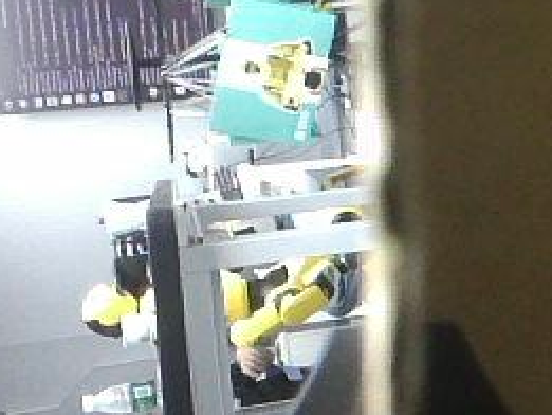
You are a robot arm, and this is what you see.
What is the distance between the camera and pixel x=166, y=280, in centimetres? 181.3 cm
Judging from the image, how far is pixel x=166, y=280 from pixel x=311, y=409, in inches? 68.1 in
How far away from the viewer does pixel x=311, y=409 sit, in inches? 3.8 in
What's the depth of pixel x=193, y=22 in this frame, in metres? 5.785 m
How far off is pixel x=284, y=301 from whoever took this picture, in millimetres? 3374 mm
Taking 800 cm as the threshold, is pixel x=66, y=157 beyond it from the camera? no
